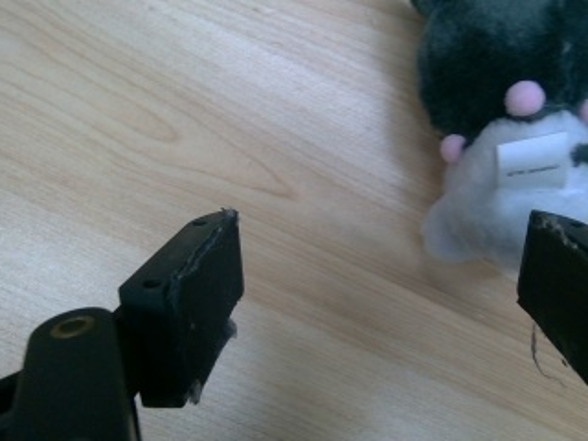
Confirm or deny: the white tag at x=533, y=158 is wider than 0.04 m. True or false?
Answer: false
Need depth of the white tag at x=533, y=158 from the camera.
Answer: The white tag at x=533, y=158 sits about 10 cm away.
